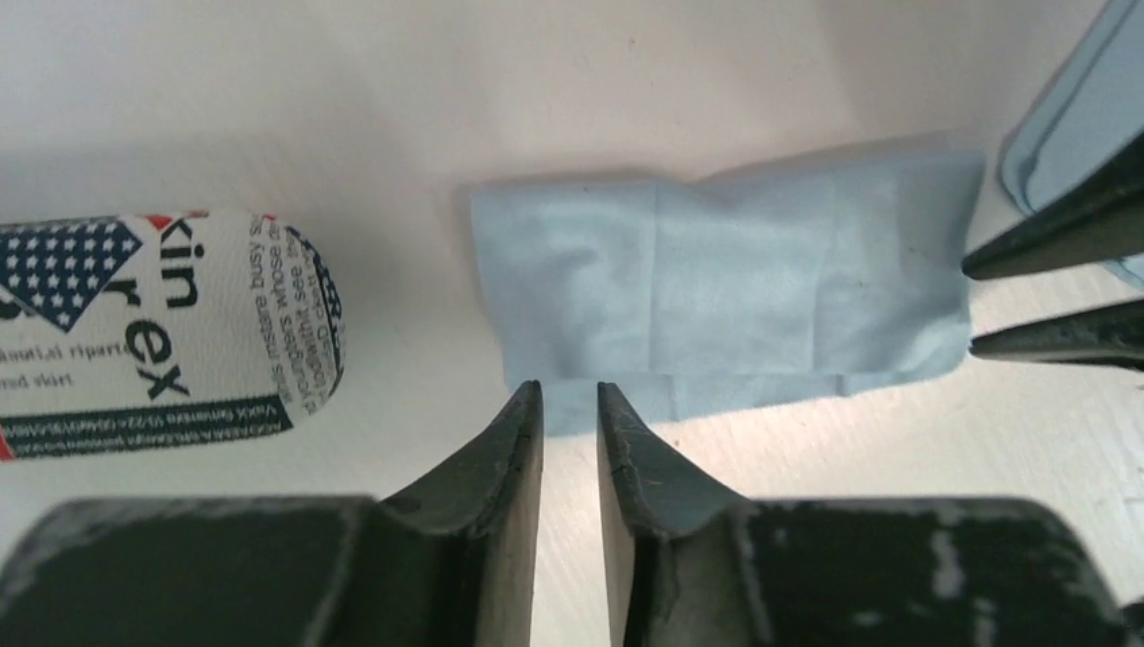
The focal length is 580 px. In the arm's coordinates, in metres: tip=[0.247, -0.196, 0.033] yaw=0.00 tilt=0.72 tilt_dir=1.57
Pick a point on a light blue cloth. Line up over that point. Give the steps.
Light blue cloth: pixel (760, 290)
Spot straight below the gripper: (569, 373)
Error right in the picture: about 0.056 m
Error up in the picture: about 0.025 m
Picture right, in the arm's axes = (cos(yaw), sin(yaw)) = (cos(0.00), sin(0.00)) = (1.000, 0.000)
Picture up, in the arm's axes = (-sin(yaw), cos(yaw)) = (0.000, 1.000)
Move = error right * picture right + error up * picture up = 0.056 * (1.000, 0.000) + 0.025 * (0.000, 1.000) = (0.056, 0.025) m
Goal = tip + move = (0.247, -0.196) + (0.056, 0.025) = (0.303, -0.171) m
Length of the move = sqrt(0.056^2 + 0.025^2) = 0.061 m
Lined up to begin with (within 0.02 m)? 0.061 >= 0.02, so no
